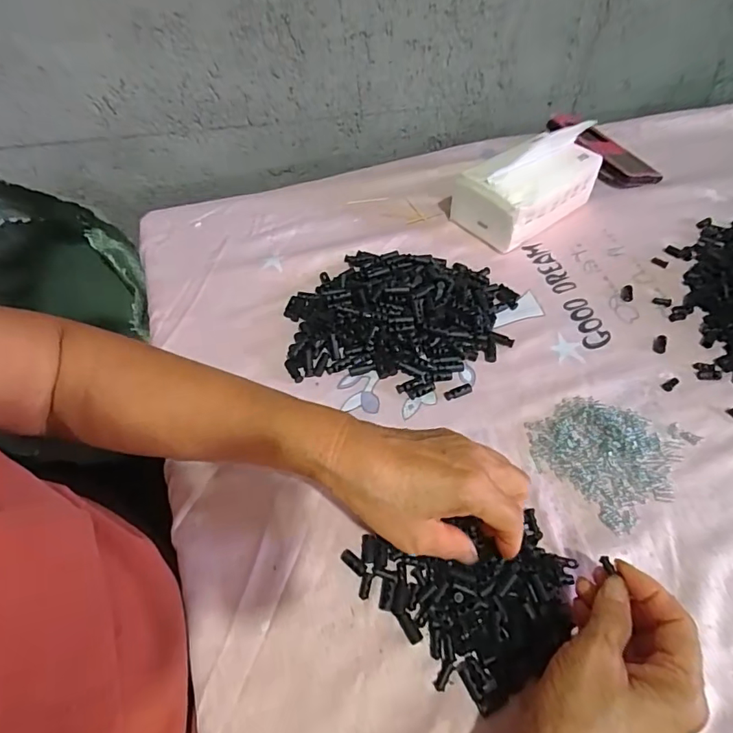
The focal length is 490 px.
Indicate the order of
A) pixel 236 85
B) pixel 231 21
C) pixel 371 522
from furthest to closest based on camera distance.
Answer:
1. pixel 236 85
2. pixel 231 21
3. pixel 371 522

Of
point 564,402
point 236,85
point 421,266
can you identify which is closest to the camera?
point 564,402

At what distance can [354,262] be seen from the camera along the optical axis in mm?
539

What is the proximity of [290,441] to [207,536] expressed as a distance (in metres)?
0.122

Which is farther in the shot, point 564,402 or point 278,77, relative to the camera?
point 278,77

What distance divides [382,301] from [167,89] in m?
0.543

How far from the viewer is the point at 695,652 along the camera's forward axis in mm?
267

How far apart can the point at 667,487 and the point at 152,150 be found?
850mm

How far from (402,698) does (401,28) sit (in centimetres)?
86.9

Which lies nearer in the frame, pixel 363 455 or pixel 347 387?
pixel 363 455

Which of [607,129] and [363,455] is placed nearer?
[363,455]

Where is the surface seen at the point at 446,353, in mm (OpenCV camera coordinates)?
(76, -12, 463)

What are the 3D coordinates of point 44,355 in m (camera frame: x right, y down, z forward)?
(-0.198, -0.007, 0.301)

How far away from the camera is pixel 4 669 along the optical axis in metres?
0.208

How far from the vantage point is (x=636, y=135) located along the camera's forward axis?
2.361 ft

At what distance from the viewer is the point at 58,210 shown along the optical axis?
0.565 meters

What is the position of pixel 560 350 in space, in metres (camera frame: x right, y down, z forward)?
(0.189, -0.016, 0.477)

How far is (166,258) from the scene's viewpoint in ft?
1.783

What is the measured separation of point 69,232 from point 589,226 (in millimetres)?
638

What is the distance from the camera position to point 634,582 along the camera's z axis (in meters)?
0.304

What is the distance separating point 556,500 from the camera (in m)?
0.388

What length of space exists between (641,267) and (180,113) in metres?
0.699

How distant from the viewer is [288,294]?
0.508m
